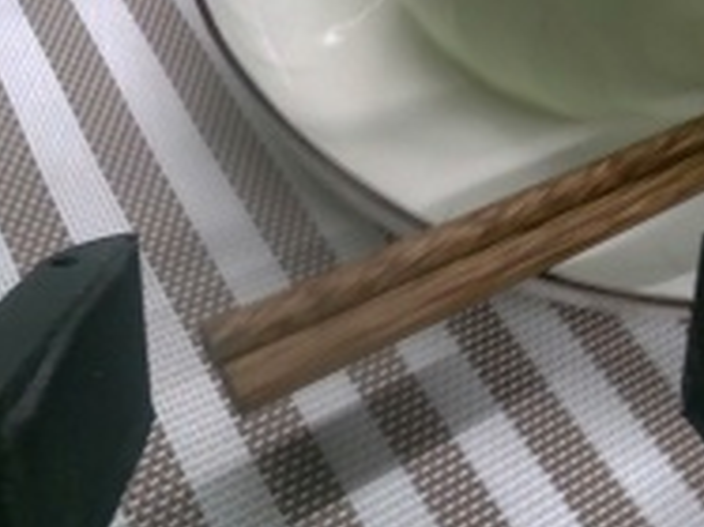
> What's the camera depth reading for the spot at 638,16 (mm)?
approx. 131mm
> Say the depth of the spot at 442,208. Use mm.
approx. 178mm
> how far away is the chopsticks seen at 596,205 from the camera in this shot
Use mm.
approx. 132mm
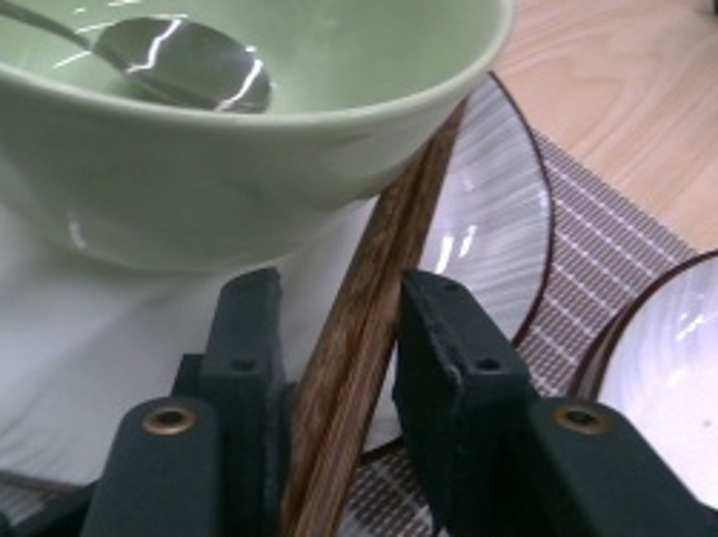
> What's the camera depth reading for the metal spoon seen at 175,55 (mm)?
approx. 161mm
> Say the depth of the spot at 61,135. Use mm.
approx. 78mm
> how far away is the spot at 95,235 from the camera in this shot
Use mm.
approx. 103mm
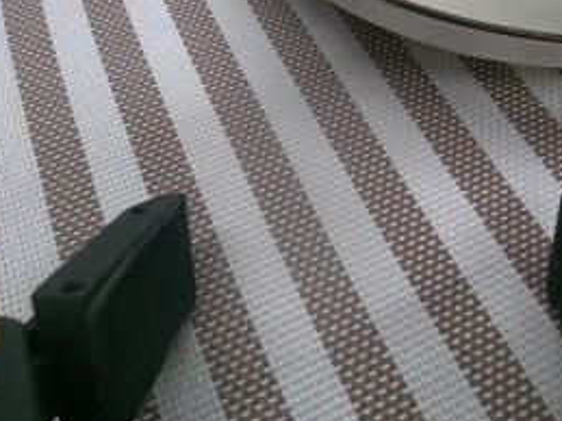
> What's the camera depth reading for the spot at 172,46 (mm)?
approx. 137mm
> Say the depth of the striped mat seen at 343,213. Use mm.
approx. 110mm
> how far away is the spot at 59,92 from the camera in this shot
Use mm.
approx. 133mm
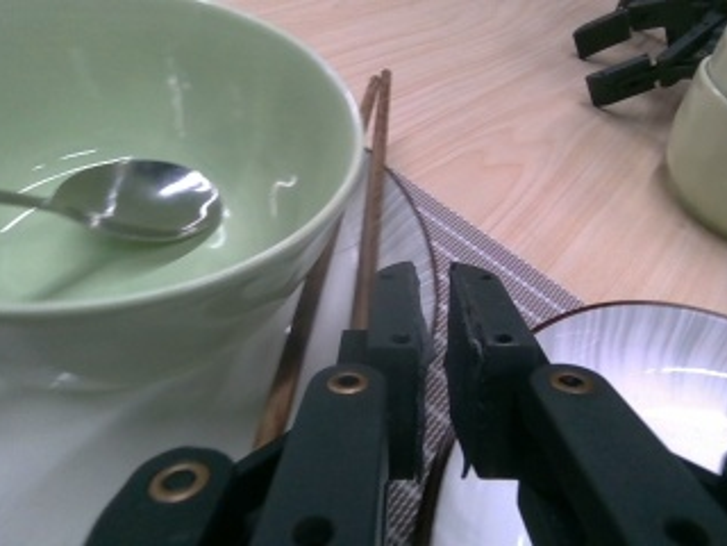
> What's the camera depth reading for the green bowl seen at 128,110 (mm)?
approx. 165mm
> Say the depth of the spot at 489,199. Use mm.
approx. 243mm
> how far away is the spot at 112,474 from the camera in this shot
Use mm.
approx. 132mm
